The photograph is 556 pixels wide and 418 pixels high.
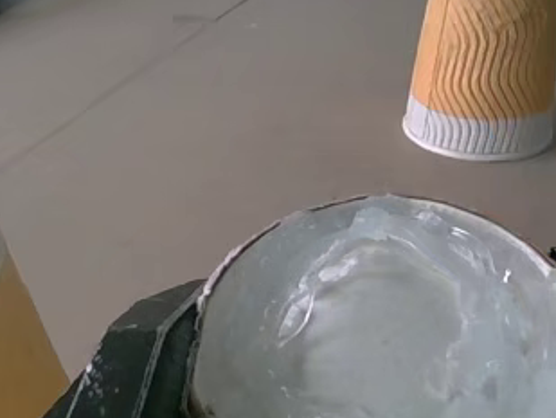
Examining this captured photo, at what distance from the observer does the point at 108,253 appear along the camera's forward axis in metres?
0.255

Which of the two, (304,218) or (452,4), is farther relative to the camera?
(452,4)

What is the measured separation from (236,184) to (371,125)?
0.080 m

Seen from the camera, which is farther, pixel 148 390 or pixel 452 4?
pixel 452 4

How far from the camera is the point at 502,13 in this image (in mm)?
282

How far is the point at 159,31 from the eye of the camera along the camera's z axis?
477mm

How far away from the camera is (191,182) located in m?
0.301

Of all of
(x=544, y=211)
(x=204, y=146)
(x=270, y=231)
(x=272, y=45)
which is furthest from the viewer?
(x=272, y=45)

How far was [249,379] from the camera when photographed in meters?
0.078

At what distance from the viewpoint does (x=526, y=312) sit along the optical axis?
8.1 centimetres

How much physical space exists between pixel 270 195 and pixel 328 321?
0.203 m

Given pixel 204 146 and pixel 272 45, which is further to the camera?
pixel 272 45

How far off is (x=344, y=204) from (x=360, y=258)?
0.010m

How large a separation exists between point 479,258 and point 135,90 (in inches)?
12.80

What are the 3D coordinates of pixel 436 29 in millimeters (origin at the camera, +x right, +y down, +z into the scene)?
(66, -74, 296)

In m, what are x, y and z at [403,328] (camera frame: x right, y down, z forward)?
(0.015, 0.014, 0.083)

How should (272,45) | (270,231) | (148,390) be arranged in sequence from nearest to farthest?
(148,390) < (270,231) < (272,45)

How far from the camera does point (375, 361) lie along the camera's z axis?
80 millimetres

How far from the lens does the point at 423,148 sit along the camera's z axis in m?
0.318

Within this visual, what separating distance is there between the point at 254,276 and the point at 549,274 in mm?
37

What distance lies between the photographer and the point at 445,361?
0.257 ft

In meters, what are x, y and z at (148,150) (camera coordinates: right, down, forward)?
(-0.058, -0.026, 0.328)

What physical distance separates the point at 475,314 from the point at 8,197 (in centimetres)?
25.1
